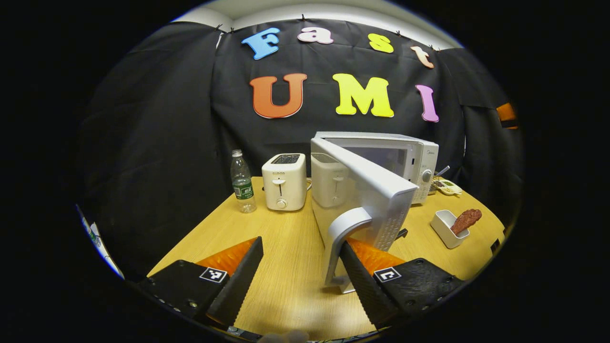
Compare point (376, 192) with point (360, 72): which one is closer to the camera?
Point (376, 192).
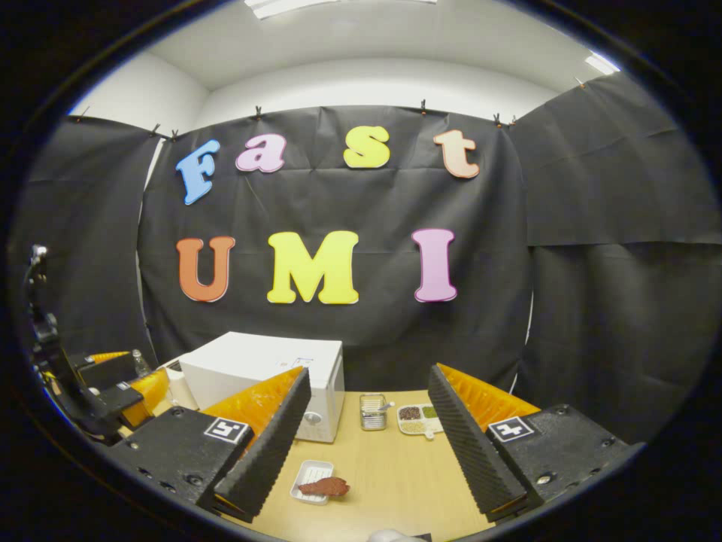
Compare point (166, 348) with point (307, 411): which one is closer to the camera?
Point (307, 411).
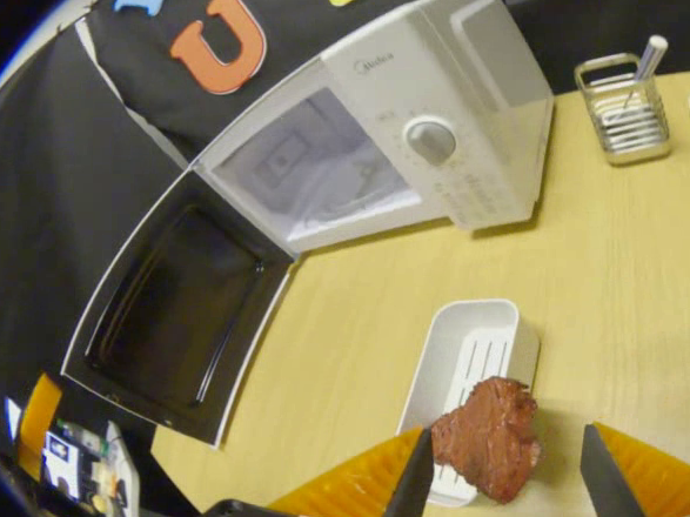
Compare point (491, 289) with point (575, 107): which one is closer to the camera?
Point (491, 289).
